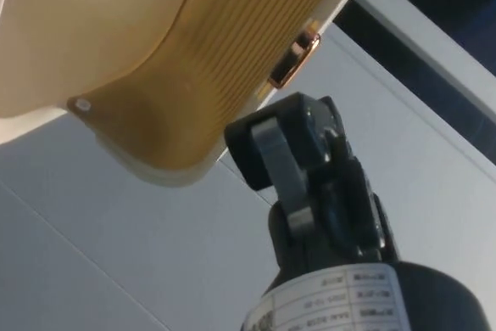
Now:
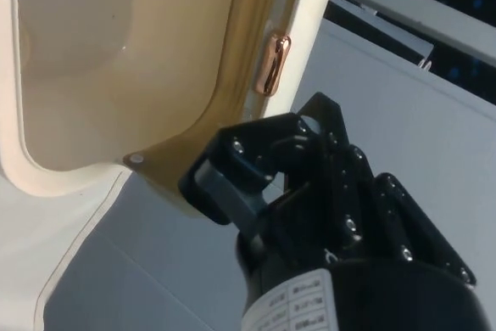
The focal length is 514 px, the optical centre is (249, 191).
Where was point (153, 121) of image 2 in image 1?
[95, 57]
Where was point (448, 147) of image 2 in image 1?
[327, 91]
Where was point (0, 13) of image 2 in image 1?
out of view
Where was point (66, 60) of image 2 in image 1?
out of view
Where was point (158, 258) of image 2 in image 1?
[12, 163]
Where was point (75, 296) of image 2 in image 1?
out of view
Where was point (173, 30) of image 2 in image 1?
out of view
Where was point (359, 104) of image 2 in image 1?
hidden
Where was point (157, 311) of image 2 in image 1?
[7, 220]
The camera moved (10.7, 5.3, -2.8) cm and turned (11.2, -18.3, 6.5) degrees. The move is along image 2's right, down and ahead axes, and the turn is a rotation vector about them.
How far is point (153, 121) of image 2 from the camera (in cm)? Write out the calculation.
Same point in image 1: (95, 57)
Lens distortion: small
Corrected for the turn = (95, 57) rotated by (-11.2, 18.3, -6.5) degrees = (258, 172)
Shift in x = 258 - 153 = 105 px
Pixels from centre = 258 - 249 = 9 px
Depth = (focal length * move right - pixels from centre * move ahead) / shift = (514 * 10.7 - 9 * (-2.8)) / 105 = (5499.8 - (-25.2)) / 105 = 5525 / 105 = 52.6 cm
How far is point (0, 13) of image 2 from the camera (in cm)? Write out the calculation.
Same point in image 1: out of view, so can't triangulate
Estimated depth: about 30.8 cm
